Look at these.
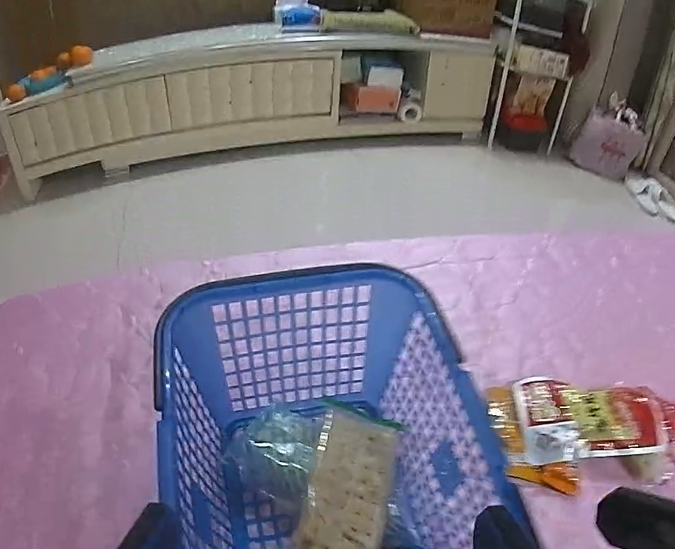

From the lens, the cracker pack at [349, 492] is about 0.9 ft away.
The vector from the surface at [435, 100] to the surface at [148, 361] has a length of 5.1 ft.
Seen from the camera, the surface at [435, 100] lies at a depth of 5.5 ft.
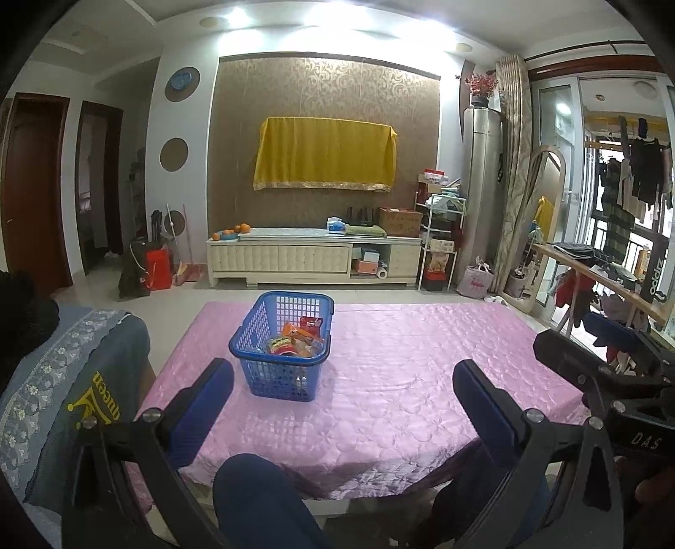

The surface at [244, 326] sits 1.6 ft from the camera.
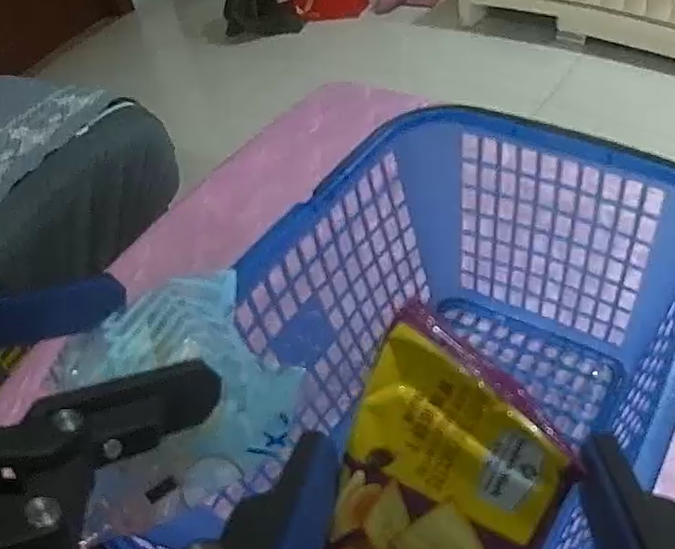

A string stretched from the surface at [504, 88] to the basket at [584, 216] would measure 4.0 ft.
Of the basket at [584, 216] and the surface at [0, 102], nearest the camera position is the basket at [584, 216].
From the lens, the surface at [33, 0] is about 7.4 ft away.
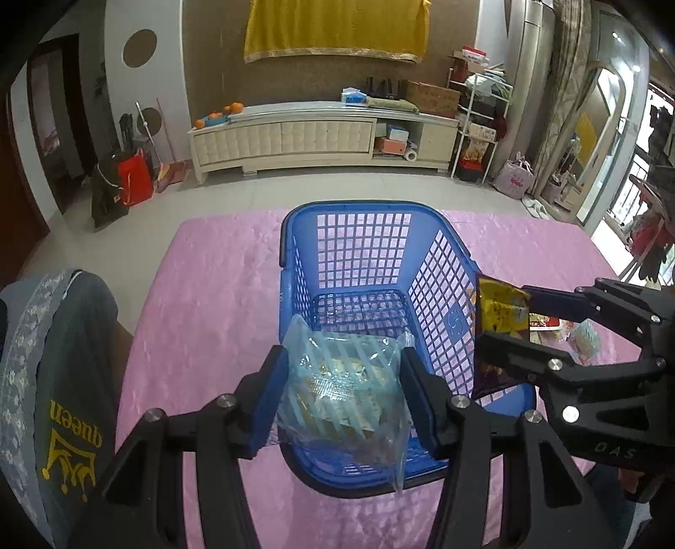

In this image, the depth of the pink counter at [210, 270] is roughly 1.2 ft.
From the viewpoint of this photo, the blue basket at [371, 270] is 1.1 ft away.
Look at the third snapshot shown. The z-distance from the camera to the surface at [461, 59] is 5.0 ft.
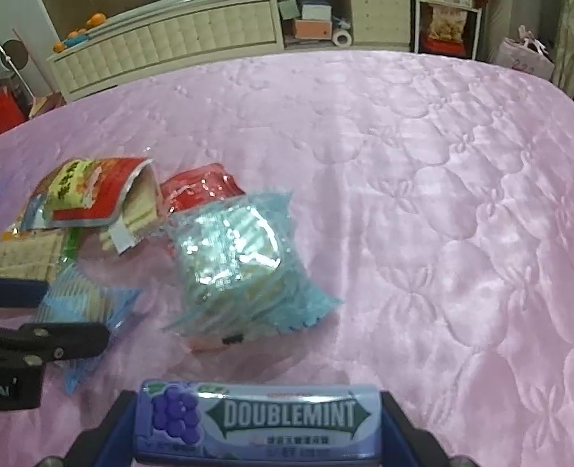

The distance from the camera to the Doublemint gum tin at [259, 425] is 0.3 ft.
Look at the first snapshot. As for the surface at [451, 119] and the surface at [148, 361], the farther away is the surface at [451, 119].
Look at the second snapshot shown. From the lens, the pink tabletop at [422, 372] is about 1.9 ft away.
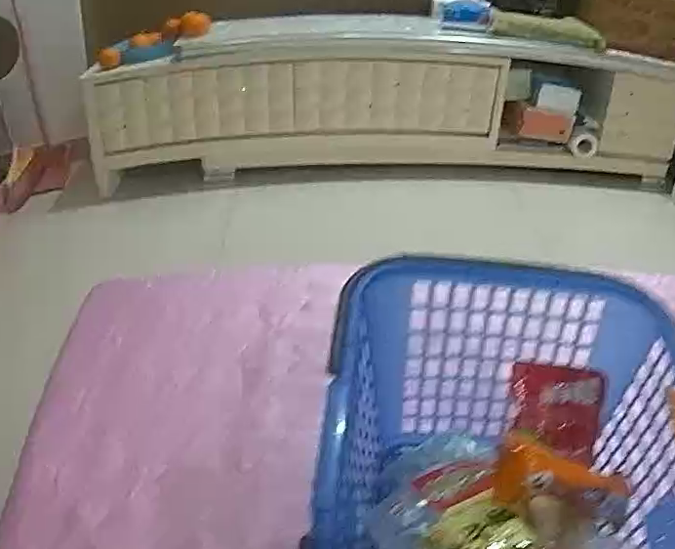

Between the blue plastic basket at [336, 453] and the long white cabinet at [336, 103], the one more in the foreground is the blue plastic basket.
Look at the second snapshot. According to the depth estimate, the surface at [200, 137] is 5.7 ft from the camera.
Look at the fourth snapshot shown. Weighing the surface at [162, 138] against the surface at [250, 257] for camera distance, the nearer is the surface at [250, 257].
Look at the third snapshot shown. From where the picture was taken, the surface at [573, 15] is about 4.6 ft away.
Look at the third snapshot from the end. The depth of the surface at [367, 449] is 0.3 ft.
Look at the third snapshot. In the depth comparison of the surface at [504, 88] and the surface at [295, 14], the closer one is the surface at [504, 88].
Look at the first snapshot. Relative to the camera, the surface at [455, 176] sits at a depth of 5.3 ft.
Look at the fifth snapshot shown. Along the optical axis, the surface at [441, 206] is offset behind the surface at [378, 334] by 0.2 ft.
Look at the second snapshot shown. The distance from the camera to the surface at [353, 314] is 2.7 ft.
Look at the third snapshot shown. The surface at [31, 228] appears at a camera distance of 2.1 ft.
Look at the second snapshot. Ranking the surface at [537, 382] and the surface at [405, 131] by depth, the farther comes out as the surface at [405, 131].
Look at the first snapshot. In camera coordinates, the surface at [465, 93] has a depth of 5.6 ft.
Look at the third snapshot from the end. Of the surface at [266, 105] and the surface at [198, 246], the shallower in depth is the surface at [198, 246].
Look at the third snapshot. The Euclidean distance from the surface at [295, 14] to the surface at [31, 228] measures 4.9 ft.
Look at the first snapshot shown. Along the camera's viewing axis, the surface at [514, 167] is 5.6 ft out.
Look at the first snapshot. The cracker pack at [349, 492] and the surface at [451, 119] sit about 5.6 ft from each other.
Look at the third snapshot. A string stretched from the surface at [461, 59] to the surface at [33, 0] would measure 7.0 ft.
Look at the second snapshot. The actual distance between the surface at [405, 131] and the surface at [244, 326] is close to 7.3 ft.
